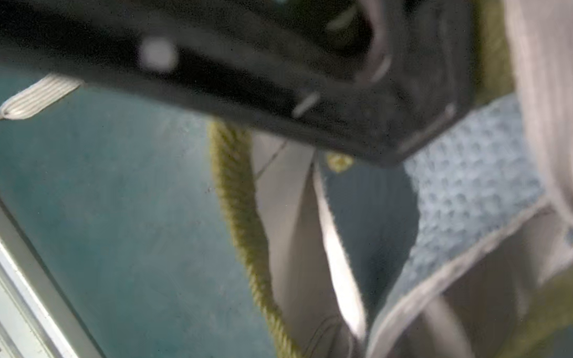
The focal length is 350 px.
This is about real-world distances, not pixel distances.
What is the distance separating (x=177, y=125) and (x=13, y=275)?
0.148 metres

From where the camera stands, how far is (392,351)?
0.256 ft

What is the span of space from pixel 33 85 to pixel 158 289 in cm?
13.1

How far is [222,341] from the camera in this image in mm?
205

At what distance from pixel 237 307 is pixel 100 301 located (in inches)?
3.62

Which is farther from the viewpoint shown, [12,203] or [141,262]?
[12,203]

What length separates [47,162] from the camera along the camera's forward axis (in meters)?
0.238

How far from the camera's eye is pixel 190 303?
210mm

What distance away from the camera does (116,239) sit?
0.225m

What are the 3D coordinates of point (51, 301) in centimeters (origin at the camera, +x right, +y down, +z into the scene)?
(-13.6, 6.7, 25.4)

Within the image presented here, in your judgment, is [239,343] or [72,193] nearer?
[239,343]

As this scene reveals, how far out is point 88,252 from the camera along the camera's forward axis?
0.775 feet

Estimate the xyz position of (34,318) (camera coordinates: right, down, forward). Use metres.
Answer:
(-0.147, 0.077, 0.259)

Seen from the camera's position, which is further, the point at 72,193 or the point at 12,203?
the point at 12,203

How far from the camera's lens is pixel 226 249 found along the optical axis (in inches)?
7.60

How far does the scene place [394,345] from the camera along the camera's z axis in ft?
0.259

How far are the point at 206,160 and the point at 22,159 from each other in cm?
12.9
